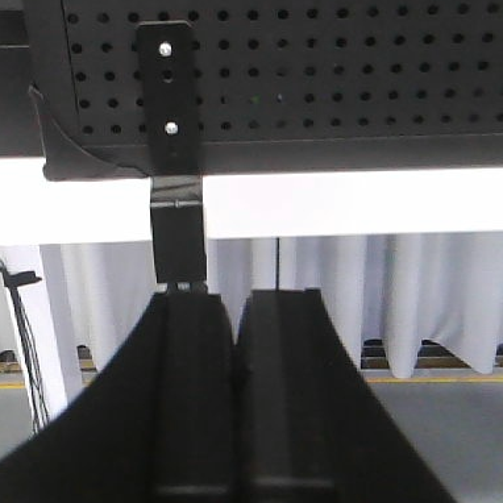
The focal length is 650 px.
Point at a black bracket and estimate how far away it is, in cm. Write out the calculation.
Location: (163, 44)
Edge pixels: (163, 23), (182, 283)
Span in the image = sqrt((182 - 163)^2 + (283 - 23)^2) = 261 px
True span ≈ 15.1 cm
Depth = focal length * true span / span in the image = 650 * 15.1 / 261 = 37.6 cm
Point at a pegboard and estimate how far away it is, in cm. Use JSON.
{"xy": [379, 15], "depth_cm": 34.9}
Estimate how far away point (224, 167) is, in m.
0.393
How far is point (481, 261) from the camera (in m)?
1.271
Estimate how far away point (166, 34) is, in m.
0.350
